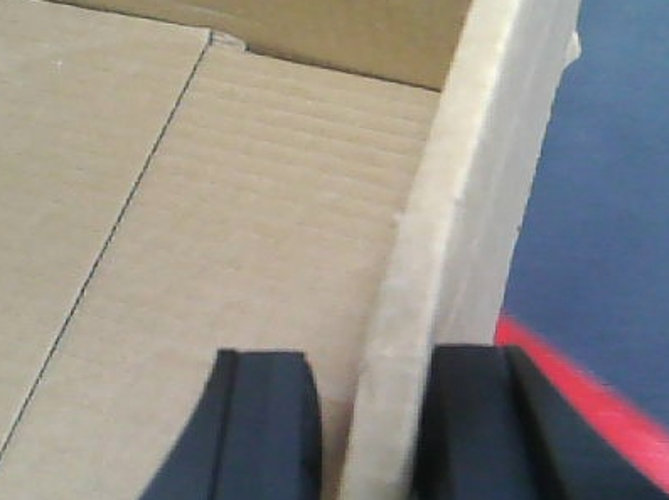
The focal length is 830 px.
(1) Give me the depth of pixel x=167, y=487.
(a) 17.7 centimeters
(b) 3.9 centimeters
(c) 8.3 centimeters
Solution: (c) 8.3 centimeters
(2) Verify: pixel x=412, y=490 has smaller depth from the camera than pixel x=42, y=63.
(a) Yes
(b) No
Solution: (a) Yes
(3) How far off is pixel x=238, y=214 from whoever took this picture?
(a) 8.0 centimeters
(b) 32.5 centimeters
(c) 16.2 centimeters
Solution: (b) 32.5 centimeters
